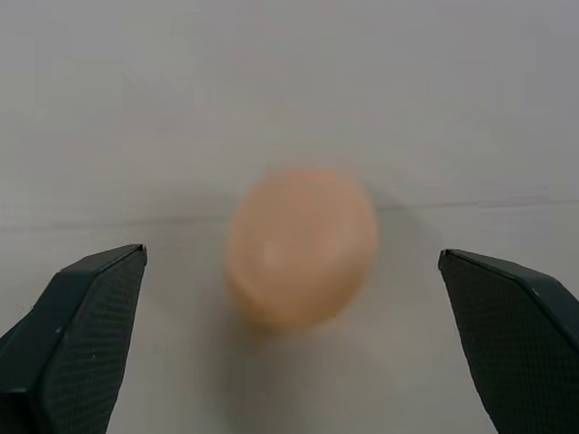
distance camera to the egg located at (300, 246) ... 11.5 centimetres.
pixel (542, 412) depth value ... 6.7 centimetres.
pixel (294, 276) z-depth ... 11.3 centimetres.
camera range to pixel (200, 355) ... 10.8 centimetres.
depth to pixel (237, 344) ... 11.1 centimetres.
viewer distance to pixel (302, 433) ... 9.9 centimetres.
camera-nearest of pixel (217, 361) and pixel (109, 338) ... Pixel (109, 338).
